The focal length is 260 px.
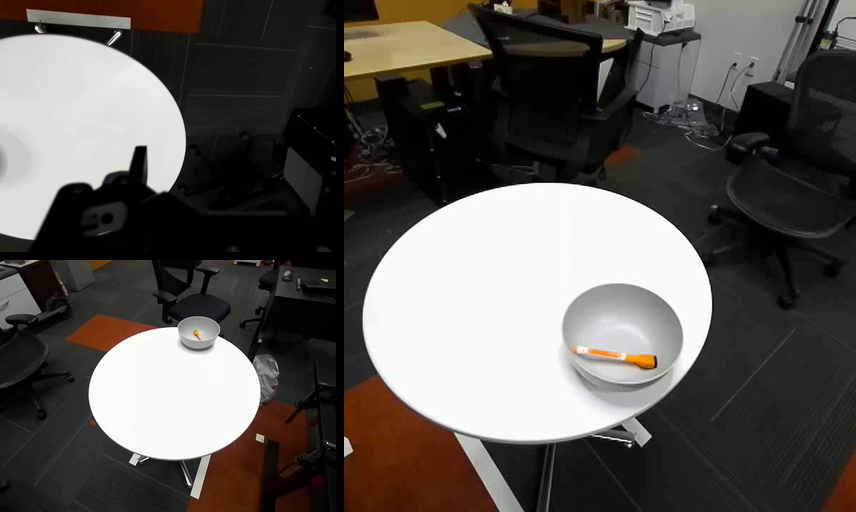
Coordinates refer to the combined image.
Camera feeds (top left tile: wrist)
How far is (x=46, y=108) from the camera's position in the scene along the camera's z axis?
551 mm

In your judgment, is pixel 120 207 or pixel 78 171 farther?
pixel 78 171

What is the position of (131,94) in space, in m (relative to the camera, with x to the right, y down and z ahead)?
(-0.082, -0.073, 0.583)

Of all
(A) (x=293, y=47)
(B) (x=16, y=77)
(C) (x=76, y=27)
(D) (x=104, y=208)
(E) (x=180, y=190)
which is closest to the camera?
(D) (x=104, y=208)

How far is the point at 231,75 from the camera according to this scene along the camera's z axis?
1.670 meters

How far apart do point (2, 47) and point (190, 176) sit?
173.3 cm

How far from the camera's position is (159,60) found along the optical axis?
1.501m

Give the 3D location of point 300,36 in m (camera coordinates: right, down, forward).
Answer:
(0.849, -0.575, 1.643)

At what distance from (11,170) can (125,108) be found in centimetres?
31.3

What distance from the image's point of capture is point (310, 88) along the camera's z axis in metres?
1.893

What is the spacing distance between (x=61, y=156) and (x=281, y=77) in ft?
5.267

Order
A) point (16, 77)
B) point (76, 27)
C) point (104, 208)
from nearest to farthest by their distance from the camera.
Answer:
point (104, 208), point (16, 77), point (76, 27)

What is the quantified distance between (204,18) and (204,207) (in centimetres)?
151.9

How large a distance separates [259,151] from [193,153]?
0.588 metres

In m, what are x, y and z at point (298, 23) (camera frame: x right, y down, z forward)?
(0.807, -0.637, 1.590)

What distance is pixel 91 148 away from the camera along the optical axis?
636 mm

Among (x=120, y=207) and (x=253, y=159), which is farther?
(x=253, y=159)

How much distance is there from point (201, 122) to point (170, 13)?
127.0 cm

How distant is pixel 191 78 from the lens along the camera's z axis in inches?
63.39

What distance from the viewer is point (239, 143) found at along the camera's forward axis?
2.009 m

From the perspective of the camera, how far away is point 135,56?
57.31 inches

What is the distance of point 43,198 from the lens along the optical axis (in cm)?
68.4
